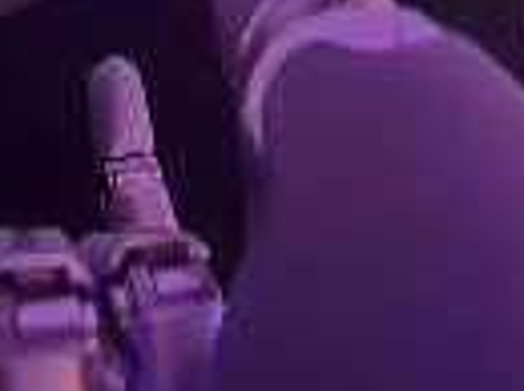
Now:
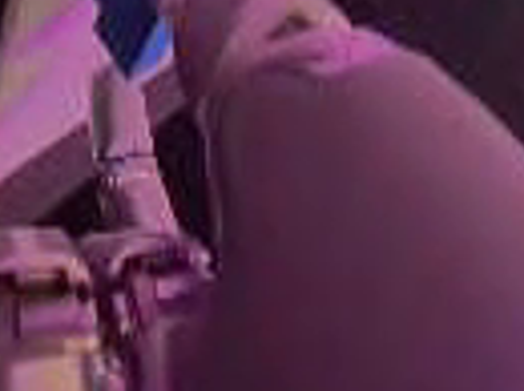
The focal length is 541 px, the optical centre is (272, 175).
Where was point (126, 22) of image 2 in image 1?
out of view
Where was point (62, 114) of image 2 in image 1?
out of view
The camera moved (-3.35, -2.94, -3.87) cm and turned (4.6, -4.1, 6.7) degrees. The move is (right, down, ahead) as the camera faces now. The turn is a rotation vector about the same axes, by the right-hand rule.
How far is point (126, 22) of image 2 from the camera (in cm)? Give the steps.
Same point in image 1: out of view, so can't triangulate
Depth by eye ≈ 12.2 cm
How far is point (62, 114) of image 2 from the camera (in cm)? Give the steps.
Same point in image 1: out of view, so can't triangulate
Depth by eye ≈ 19.0 cm
